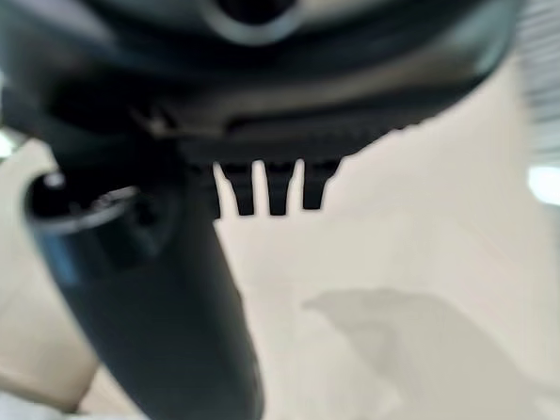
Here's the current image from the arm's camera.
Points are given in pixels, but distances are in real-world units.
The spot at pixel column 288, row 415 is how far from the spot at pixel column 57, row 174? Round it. 11 inches
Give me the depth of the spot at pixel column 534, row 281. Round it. 9 inches
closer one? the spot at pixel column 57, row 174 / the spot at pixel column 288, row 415 The spot at pixel column 57, row 174
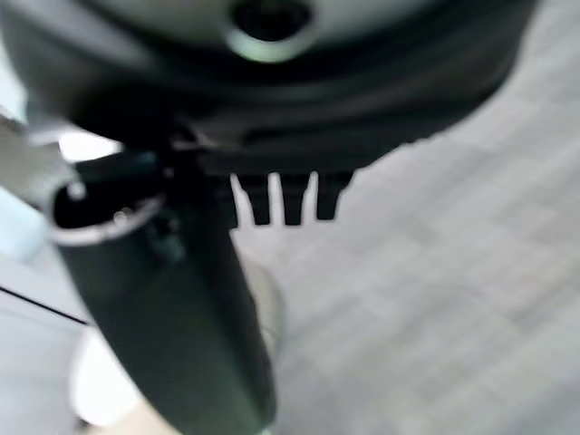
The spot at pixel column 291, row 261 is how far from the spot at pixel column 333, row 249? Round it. 6 inches
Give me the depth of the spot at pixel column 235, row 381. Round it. 3 inches
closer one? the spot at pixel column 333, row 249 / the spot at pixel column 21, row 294 The spot at pixel column 333, row 249
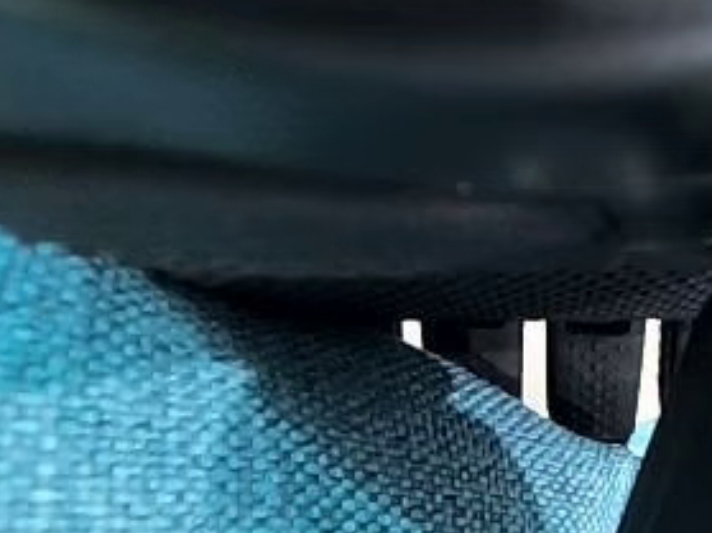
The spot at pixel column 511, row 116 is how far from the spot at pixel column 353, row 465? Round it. 2 inches
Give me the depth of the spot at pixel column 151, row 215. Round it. 3 inches
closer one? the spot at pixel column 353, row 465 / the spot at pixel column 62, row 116 The spot at pixel column 62, row 116
